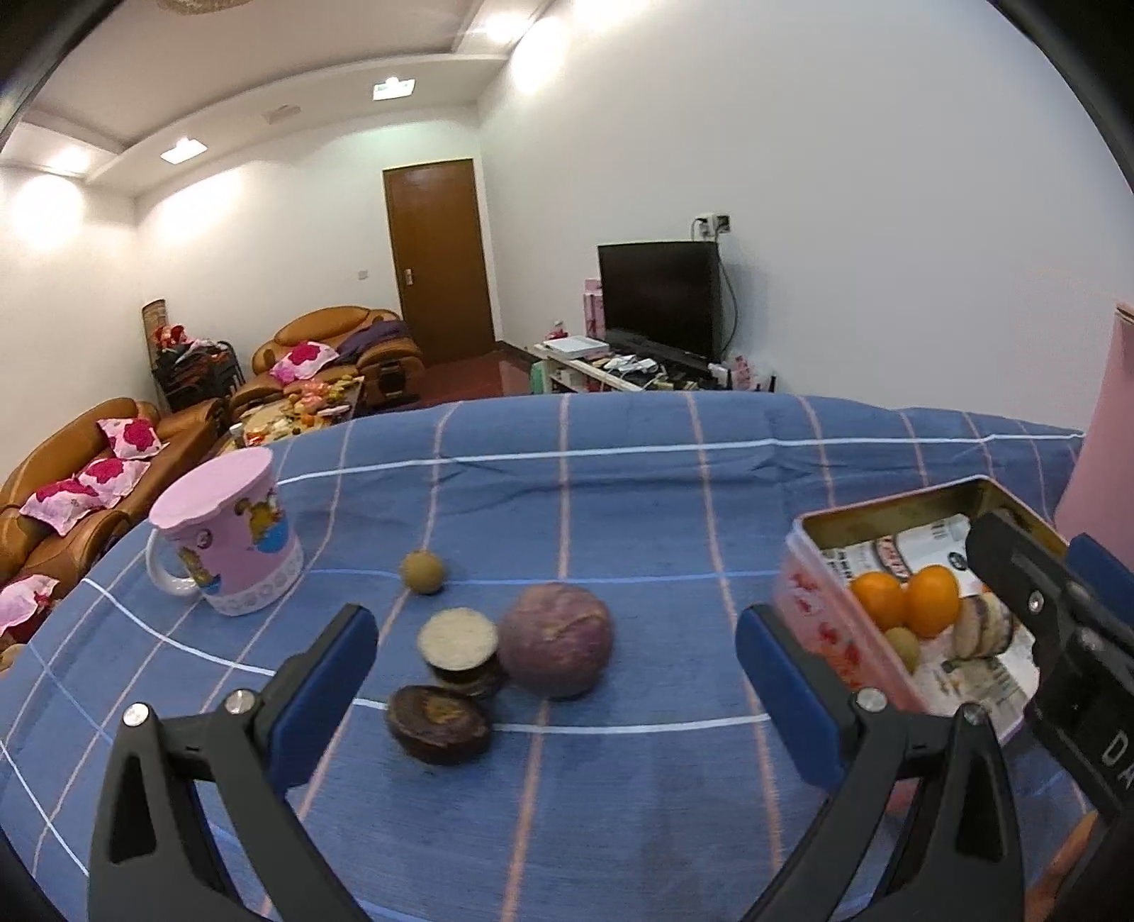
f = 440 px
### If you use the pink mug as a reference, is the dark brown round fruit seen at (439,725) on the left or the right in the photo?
right

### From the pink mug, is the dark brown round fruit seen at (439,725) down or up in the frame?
down

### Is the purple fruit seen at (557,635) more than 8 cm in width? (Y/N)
N

